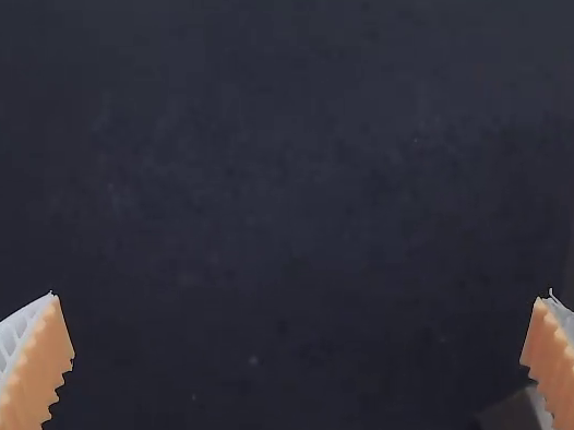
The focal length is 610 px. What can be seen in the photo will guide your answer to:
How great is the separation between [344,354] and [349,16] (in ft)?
0.77

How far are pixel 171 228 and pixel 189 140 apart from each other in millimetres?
60

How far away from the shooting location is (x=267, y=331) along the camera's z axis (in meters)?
0.30

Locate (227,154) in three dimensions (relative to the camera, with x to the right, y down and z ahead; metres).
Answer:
(-0.035, -0.036, 0.354)

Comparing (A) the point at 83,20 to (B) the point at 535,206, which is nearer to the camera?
(B) the point at 535,206

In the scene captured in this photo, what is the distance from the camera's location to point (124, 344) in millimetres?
304

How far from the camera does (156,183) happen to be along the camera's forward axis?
1.143ft

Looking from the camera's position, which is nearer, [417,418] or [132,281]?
[417,418]

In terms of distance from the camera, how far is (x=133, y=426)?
0.929ft

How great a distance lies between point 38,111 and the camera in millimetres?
386

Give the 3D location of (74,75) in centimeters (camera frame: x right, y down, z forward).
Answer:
(-15.3, -10.0, 39.8)

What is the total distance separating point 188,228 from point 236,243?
3.0 centimetres

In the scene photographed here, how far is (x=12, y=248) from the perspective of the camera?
0.34 meters

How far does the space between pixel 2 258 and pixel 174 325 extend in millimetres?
124

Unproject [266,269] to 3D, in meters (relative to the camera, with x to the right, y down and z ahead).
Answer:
(-0.011, 0.028, 0.318)

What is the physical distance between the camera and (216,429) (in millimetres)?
280

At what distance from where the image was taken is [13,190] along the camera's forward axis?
1.170ft

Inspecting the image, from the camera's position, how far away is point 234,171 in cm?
34.8

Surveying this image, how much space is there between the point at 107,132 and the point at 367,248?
0.18 m

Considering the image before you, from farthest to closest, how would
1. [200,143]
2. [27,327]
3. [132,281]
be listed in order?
1. [200,143]
2. [132,281]
3. [27,327]

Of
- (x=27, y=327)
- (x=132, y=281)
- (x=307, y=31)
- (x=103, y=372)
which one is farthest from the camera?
(x=307, y=31)

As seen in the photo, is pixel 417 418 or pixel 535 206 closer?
pixel 417 418

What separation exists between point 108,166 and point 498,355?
0.25 meters
